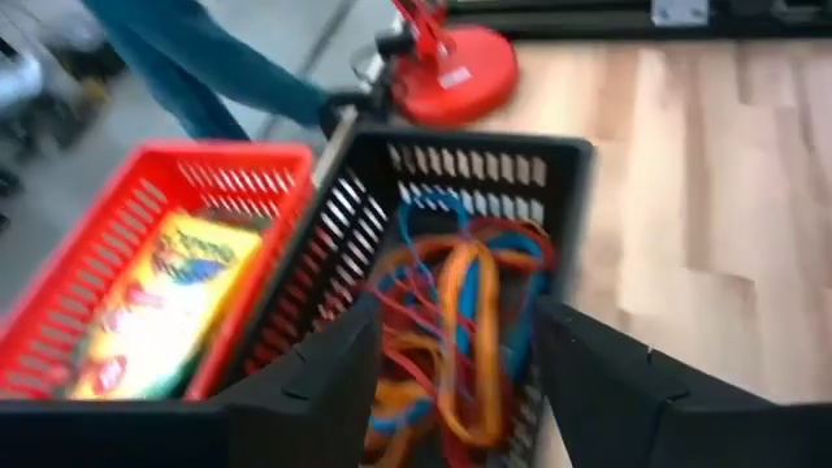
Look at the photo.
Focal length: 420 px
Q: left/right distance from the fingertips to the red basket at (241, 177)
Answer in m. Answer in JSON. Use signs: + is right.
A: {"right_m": -0.102}
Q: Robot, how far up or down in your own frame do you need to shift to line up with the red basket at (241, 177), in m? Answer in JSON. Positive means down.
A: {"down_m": -0.011}
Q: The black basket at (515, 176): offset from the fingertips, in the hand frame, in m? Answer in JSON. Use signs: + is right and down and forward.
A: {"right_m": 0.031, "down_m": -0.018, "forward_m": 0.083}
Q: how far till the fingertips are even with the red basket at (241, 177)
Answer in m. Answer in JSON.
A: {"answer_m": 0.116}
